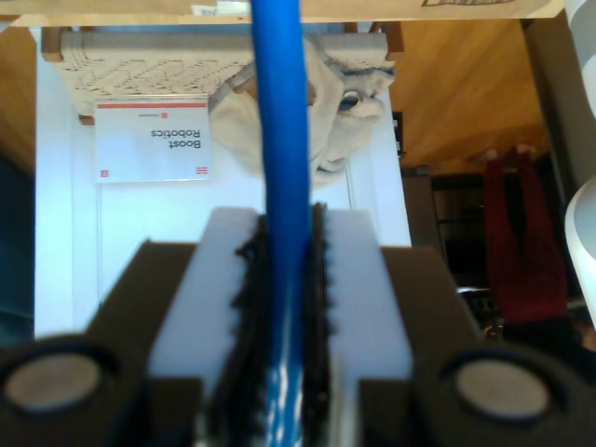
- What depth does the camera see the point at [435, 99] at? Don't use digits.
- Two hundred seventy-eight centimetres.
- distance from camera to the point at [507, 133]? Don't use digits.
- Three hundred twenty-seven centimetres.
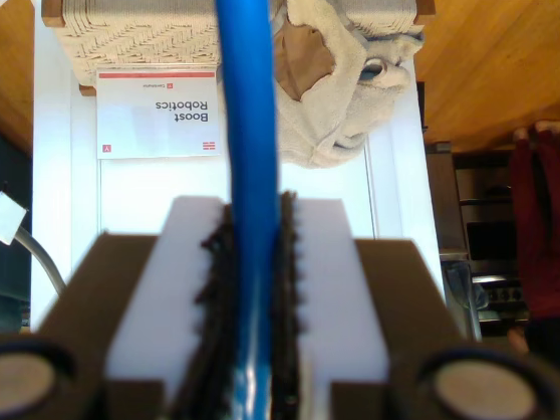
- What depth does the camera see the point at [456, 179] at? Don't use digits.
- Three hundred ninety centimetres.
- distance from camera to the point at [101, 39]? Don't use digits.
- One hundred forty centimetres.
